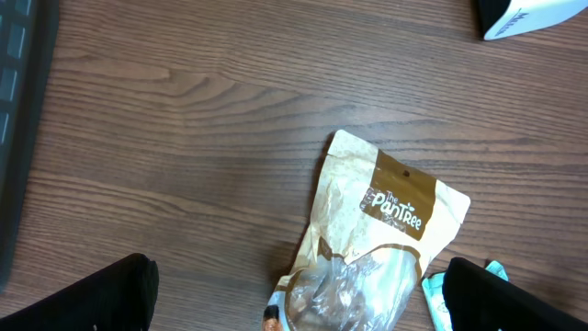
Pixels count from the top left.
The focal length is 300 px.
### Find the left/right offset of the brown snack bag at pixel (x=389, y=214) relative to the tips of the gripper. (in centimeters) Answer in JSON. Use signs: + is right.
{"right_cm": 8.2}

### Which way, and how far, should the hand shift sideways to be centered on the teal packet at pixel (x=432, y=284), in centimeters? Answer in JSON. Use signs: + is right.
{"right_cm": 13.7}

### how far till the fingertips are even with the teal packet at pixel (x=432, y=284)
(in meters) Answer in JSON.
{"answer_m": 0.142}

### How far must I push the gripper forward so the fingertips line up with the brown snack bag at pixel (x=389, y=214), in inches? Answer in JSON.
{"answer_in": 5.7}

